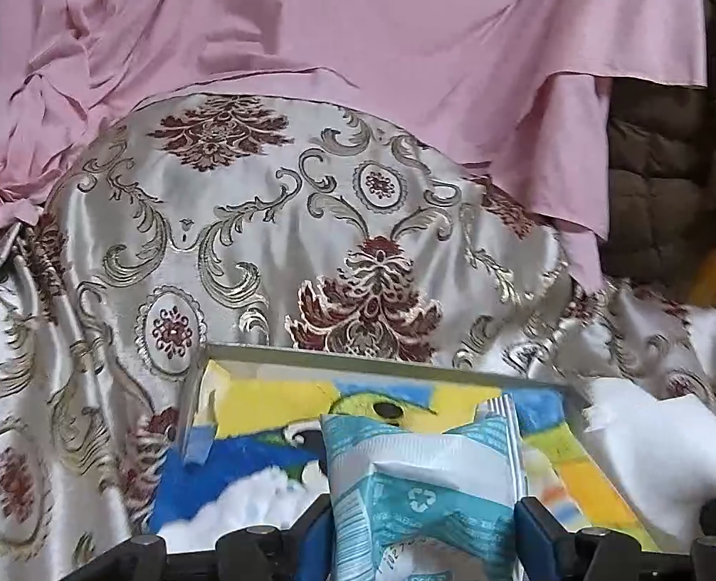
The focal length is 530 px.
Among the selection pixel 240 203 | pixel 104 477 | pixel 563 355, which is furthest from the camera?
pixel 563 355

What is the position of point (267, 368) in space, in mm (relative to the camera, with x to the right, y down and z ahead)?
(-74, 61, 425)

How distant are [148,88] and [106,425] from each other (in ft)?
2.221

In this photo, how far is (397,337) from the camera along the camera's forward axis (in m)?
0.531

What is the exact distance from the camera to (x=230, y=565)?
0.279ft

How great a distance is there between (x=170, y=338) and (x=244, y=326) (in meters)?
0.066

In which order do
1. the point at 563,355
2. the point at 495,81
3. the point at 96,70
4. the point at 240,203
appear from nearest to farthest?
the point at 240,203 < the point at 563,355 < the point at 96,70 < the point at 495,81

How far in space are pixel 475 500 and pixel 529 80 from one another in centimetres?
83.7

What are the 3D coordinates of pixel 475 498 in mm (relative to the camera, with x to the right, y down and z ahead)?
(30, 55, 131)

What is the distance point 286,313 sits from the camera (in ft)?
1.568

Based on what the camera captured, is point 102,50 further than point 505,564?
Yes

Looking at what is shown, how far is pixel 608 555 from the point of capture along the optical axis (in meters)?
0.081

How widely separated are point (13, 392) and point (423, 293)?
392mm

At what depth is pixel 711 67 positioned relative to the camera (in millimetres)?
631

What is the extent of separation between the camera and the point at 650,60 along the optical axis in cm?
66.1

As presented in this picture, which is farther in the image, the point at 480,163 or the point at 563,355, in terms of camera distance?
the point at 480,163

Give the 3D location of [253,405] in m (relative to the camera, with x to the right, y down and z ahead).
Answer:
(-0.081, 0.085, 0.392)

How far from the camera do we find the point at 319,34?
0.823 m

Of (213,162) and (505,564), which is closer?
(505,564)

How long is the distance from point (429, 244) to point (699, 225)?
44.4 centimetres

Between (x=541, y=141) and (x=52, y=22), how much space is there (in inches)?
33.08

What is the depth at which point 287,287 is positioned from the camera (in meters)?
0.487

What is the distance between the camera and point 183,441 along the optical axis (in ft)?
0.989
